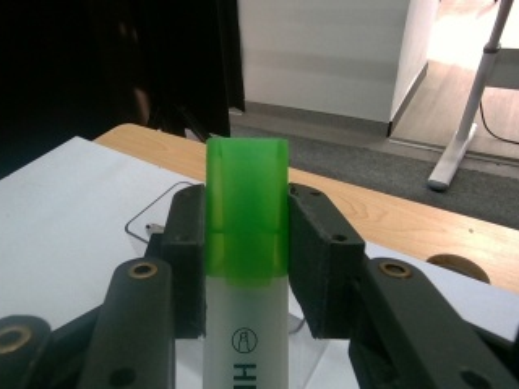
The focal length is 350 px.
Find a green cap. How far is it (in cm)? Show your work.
Pixel: (245, 161)
Opposite edges: (247, 140), (247, 284)
Span in pixels = 284 - 140 = 144 px
Real span ≈ 3.8 cm
Depth = focal length * real span / span in pixels = 350 * 3.8 / 144 = 9.2 cm
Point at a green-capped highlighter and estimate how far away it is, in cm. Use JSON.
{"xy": [245, 349], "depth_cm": 9.3}
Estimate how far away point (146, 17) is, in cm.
131.7
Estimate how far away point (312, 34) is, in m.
1.516
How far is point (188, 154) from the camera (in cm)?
52.9
